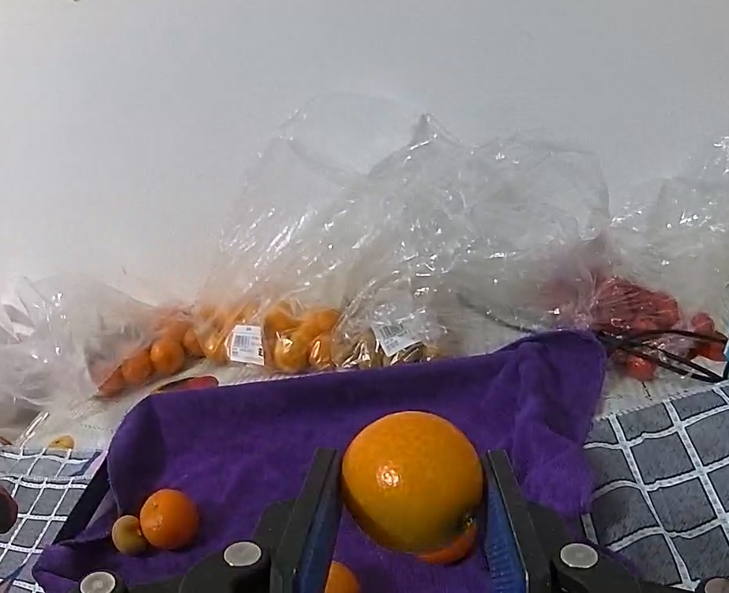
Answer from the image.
(1) If I drew a straight line from point [152, 381] to point [563, 40], how long would it be?
1) 0.553 m
2) 1.004 m
Solution: 1) 0.553 m
(2) State how much farther from the camera point [152, 381] is than point [198, 432].
1) 0.121 m
2) 0.183 m
Solution: 1) 0.121 m
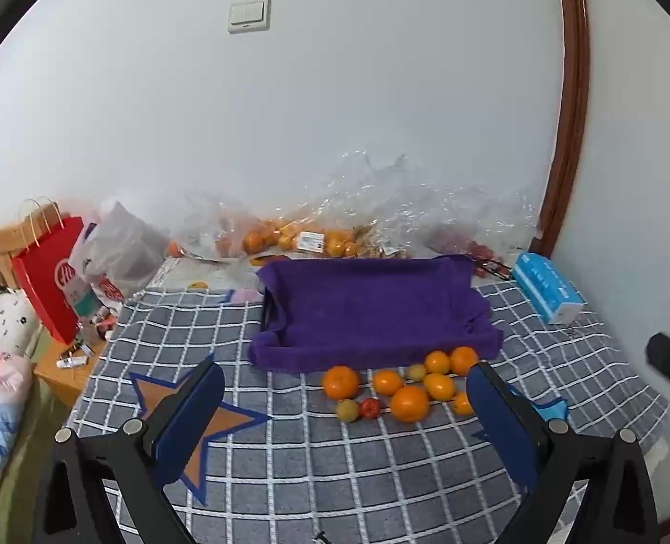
(3) If I drew a straight line from point [316, 405] to point [286, 442], how long would it be?
1) 0.466 m
2) 0.118 m
3) 0.059 m
4) 0.235 m
Solution: 3) 0.059 m
